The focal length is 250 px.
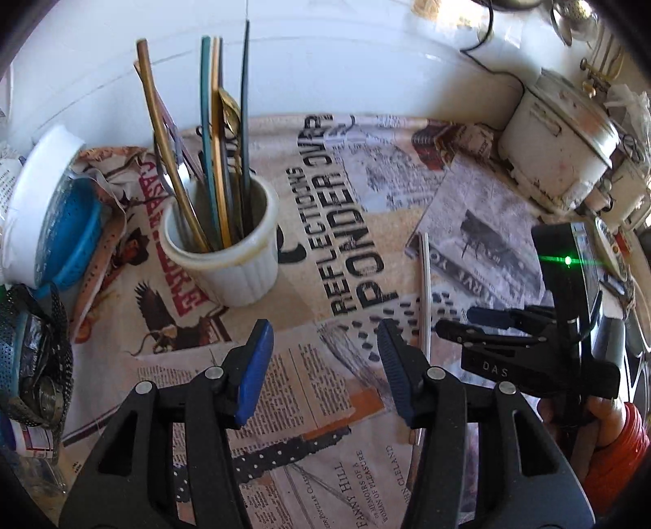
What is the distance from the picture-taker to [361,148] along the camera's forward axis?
1.225ft

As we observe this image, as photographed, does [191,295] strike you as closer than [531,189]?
Yes

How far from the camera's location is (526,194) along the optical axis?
0.390 m

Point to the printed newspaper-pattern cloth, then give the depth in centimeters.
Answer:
(293,390), 19.4 centimeters

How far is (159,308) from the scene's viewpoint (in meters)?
0.211

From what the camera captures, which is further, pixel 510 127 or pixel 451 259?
pixel 510 127

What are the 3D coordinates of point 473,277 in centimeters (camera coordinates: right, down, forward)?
(18.3, 1.9, 27.1)

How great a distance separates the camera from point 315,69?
0.265 meters

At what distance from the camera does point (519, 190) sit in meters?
0.401

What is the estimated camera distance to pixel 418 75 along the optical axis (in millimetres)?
303

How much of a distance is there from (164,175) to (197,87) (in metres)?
0.183

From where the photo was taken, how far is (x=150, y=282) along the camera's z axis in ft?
0.731

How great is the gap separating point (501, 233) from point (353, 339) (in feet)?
0.958

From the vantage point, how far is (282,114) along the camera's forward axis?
0.312 meters

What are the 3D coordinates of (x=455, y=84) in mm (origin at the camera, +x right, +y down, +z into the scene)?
(237, -324, 325)

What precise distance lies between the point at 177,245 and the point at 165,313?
97 millimetres

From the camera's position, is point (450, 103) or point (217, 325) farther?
point (450, 103)

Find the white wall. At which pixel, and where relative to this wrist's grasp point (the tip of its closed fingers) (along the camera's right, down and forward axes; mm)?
[366, 62], offset (58, -321, 139)

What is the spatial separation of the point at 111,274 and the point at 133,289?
0.047 metres
